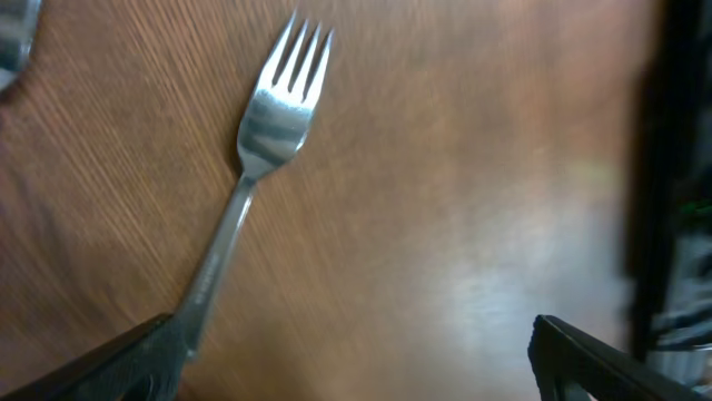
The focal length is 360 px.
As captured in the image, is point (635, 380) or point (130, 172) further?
point (130, 172)

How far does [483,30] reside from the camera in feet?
0.559

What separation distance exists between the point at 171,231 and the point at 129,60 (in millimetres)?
76

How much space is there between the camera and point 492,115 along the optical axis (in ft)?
0.622

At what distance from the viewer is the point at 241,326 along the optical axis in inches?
7.96

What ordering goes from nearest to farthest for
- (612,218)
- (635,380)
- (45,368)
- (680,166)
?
(635,380), (45,368), (680,166), (612,218)

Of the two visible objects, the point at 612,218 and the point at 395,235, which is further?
the point at 612,218

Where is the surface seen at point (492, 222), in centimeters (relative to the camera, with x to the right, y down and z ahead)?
(8.5, 1.4, 21.9)

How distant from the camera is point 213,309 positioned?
19.3cm

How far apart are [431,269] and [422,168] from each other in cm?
6.7

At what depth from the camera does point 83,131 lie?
0.145m

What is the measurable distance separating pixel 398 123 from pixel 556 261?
6.28 inches

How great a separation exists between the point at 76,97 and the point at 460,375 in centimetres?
28.8

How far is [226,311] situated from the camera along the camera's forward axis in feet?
0.641

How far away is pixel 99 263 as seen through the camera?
16.8cm

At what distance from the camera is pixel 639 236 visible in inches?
10.28

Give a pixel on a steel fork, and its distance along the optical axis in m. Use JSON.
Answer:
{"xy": [261, 145], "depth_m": 0.153}

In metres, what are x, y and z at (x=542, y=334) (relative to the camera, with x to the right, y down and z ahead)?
(0.047, 0.034, 0.089)
